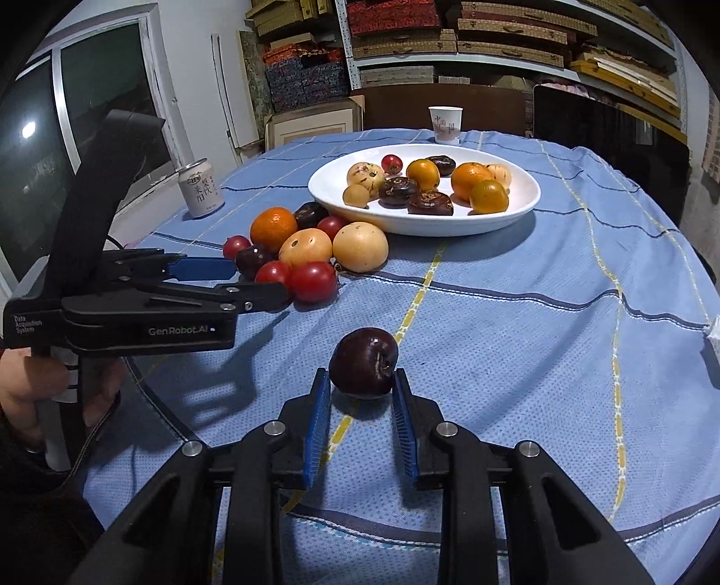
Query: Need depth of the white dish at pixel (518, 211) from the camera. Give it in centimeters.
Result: around 18.9 cm
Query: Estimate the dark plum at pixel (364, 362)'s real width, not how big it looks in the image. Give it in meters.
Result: around 0.028 m
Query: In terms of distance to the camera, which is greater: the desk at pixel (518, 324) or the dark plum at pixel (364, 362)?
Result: the desk
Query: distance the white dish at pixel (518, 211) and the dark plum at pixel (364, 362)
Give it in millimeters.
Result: around 177 mm
